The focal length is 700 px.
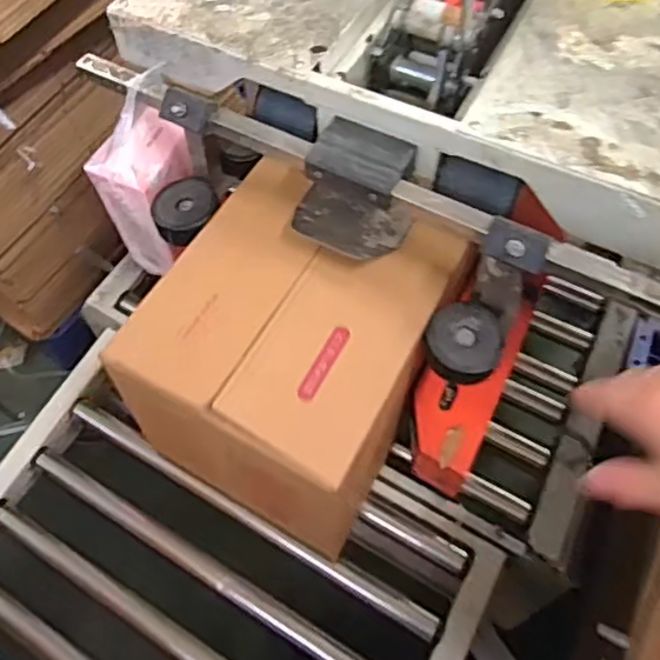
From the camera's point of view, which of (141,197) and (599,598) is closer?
(141,197)

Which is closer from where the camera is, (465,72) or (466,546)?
(465,72)

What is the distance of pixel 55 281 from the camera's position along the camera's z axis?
1299 millimetres

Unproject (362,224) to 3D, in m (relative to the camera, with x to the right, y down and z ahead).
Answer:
(0.035, -0.117, 0.735)

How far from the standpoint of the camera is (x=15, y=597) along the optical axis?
36.87 inches

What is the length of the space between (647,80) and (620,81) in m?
0.025

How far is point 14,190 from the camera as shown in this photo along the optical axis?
1067 mm

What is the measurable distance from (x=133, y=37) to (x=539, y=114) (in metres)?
0.453

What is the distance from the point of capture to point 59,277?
51.25 inches

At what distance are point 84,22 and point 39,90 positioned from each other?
0.396 ft

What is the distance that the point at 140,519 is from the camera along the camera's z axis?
36.67 inches

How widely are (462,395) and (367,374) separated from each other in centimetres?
21.7

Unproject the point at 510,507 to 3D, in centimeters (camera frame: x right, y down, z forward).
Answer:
(20.9, 19.5, 88.0)

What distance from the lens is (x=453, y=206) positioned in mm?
642

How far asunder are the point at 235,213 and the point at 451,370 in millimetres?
282

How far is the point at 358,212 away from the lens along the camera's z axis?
29.06 inches

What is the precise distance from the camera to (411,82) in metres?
0.794

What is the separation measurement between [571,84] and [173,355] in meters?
0.462

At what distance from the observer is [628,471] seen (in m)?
0.421

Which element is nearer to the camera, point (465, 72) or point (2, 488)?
point (465, 72)

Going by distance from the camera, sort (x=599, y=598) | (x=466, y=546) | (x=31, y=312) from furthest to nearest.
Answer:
(x=31, y=312) > (x=599, y=598) > (x=466, y=546)

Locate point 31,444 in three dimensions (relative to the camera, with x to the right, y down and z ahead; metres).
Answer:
(-0.383, 0.136, 0.930)

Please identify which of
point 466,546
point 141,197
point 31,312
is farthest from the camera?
point 31,312
